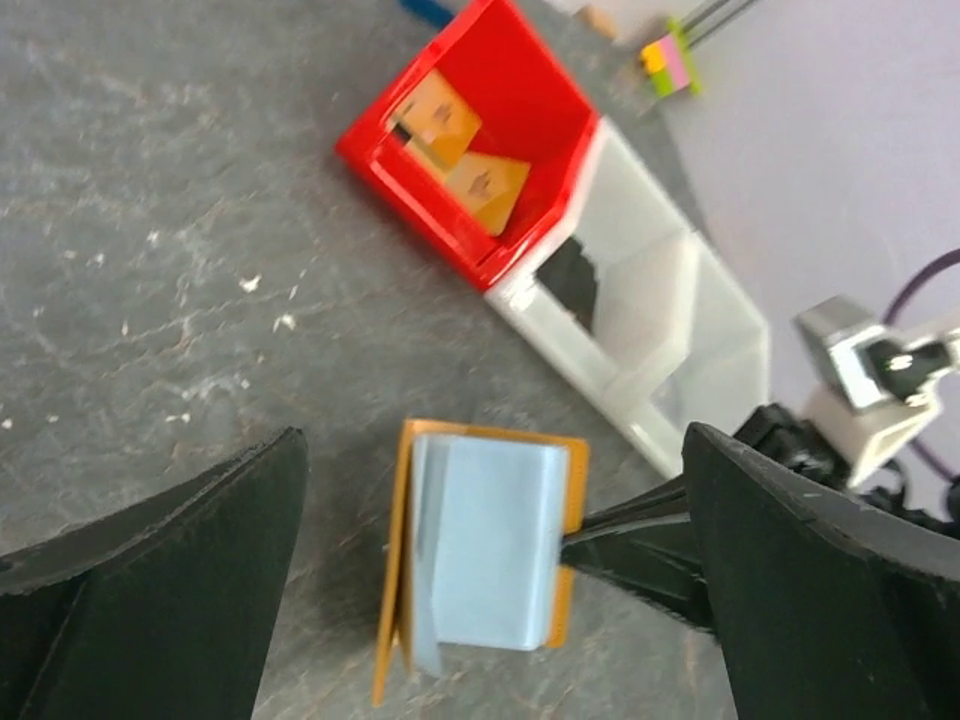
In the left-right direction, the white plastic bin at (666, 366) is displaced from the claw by 4.5 inches right.
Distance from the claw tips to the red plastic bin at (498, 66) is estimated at 15.4 inches.
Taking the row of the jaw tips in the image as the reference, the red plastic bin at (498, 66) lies above it.
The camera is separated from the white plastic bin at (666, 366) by 17.2 inches.
